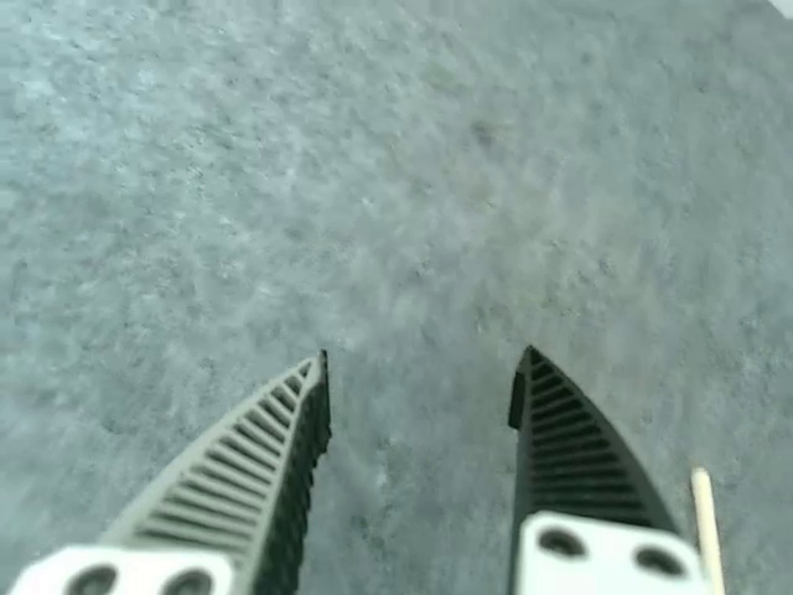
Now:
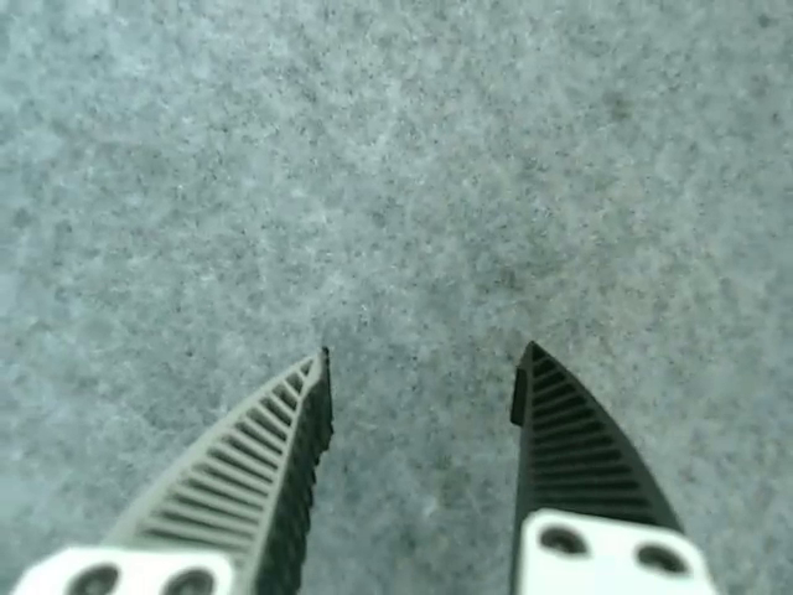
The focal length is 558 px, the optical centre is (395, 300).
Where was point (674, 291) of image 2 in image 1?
[557, 272]
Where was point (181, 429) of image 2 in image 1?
[135, 432]
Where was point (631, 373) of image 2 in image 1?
[534, 343]
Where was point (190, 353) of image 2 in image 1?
[139, 362]
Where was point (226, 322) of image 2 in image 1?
[170, 332]
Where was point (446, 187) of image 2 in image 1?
[350, 205]
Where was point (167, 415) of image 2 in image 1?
[123, 420]
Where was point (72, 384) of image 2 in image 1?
[32, 398]
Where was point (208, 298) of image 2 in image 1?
[152, 312]
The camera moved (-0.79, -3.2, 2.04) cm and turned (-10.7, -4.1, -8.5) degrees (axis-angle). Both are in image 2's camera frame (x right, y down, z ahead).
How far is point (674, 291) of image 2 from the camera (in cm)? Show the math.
Match in image 1: (557, 272)
Lens distortion: small
With the camera's turn undone = (557, 272) rotated by (10.7, 4.1, 8.5) degrees = (616, 193)
Parallax in y = 193 − 291 = -98 px
Pixels from centre = 193 − 300 = -107 px
Depth = (focal length × move down − pixels from centre × move ahead) / parallax = (558 × (-3.2) − (-107) × 2.04) / (-98) = (-1785.6 − (-218.28)) / (-98) = -1567.32 / (-98) = 16.0 cm
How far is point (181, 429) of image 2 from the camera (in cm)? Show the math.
Match in image 1: (135, 432)
Lens distortion: small
With the camera's turn undone = (135, 432) rotated by (10.7, 4.1, 8.5) degrees = (178, 289)
Parallax in y = 289 − 429 = -140 px
Pixels from centre = 289 − 300 = -11 px
Depth = (focal length × move down − pixels from centre × move ahead) / parallax = (558 × (-3.2) − (-11) × 2.04) / (-140) = (-1785.6 − (-22.44)) / (-140) = -1763.16 / (-140) = 12.6 cm
